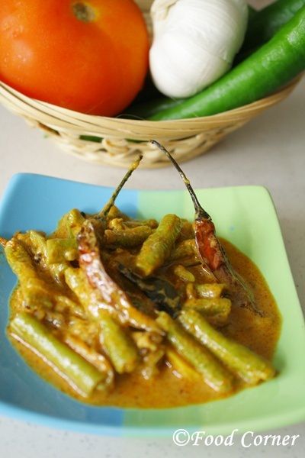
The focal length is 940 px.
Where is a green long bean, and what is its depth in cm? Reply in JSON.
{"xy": [57, 354], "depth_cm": 38.5}
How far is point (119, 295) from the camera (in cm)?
38.7
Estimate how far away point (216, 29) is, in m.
0.504
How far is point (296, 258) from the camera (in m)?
0.487
